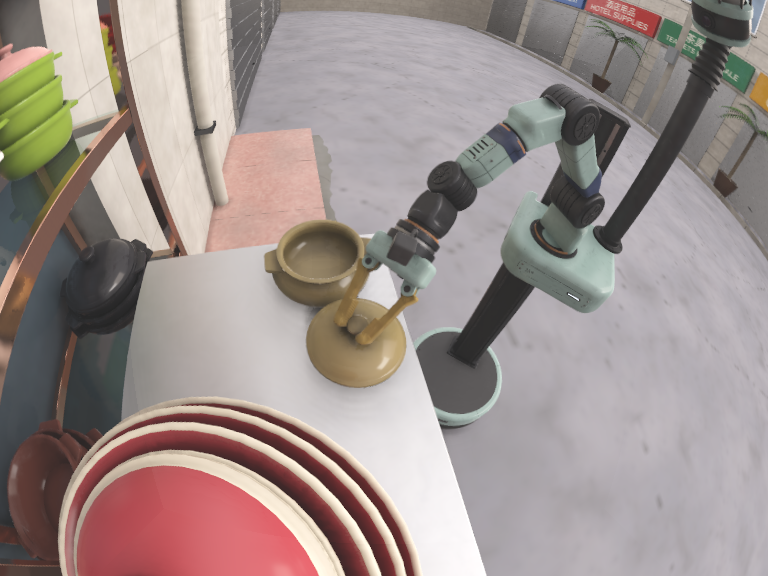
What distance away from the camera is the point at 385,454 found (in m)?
0.42

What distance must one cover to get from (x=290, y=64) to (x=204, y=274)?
533.6 cm

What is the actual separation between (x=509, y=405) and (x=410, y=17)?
59.128ft

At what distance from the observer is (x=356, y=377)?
0.42m

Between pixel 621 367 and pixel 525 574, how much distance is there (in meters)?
1.31

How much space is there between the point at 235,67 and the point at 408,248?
3.11 m

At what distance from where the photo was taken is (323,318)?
1.523ft

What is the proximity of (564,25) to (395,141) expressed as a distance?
13.45 metres

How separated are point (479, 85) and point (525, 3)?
12712mm

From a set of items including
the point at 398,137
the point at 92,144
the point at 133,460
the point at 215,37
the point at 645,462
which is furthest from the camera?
the point at 398,137

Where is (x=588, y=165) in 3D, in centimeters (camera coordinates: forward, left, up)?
(41.8, -32.2, 19.3)

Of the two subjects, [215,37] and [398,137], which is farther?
[398,137]

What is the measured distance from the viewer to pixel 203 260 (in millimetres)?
587

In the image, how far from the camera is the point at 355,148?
261.6 cm

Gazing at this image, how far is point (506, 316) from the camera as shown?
3.301 feet

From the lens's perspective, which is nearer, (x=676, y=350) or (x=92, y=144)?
(x=92, y=144)

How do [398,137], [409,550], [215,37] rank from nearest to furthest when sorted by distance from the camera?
1. [409,550]
2. [215,37]
3. [398,137]

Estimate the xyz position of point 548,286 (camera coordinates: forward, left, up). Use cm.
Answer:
(59.6, -32.9, 0.3)

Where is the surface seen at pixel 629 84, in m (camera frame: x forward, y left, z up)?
(7.295, -8.336, 6.910)

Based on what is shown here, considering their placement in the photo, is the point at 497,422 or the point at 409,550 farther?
the point at 497,422

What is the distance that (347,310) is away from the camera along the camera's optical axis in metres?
0.42

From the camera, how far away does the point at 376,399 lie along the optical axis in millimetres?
470

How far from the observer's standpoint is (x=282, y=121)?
9.363 feet
